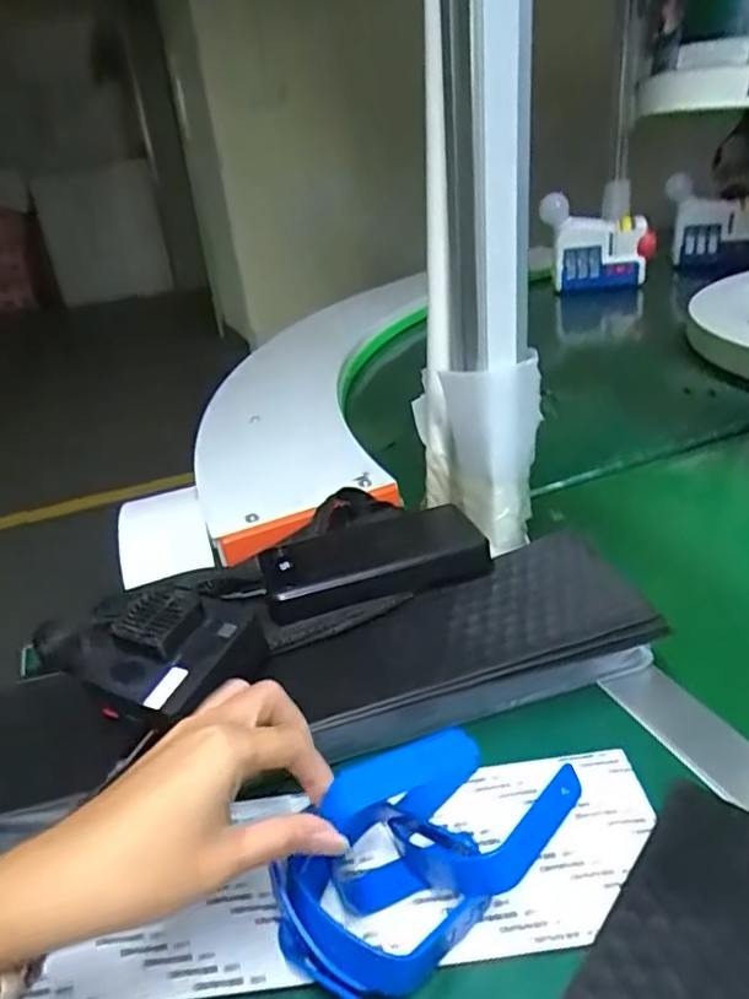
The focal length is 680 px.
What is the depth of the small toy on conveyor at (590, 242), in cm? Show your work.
Edge pixels: (553, 242), (656, 242)
True size ≈ 21.1 cm
Apparent size = 656 - 553 = 103 px
Depth = focal length * true size / apparent size = 680 * 21.1 / 103 = 139.3 cm
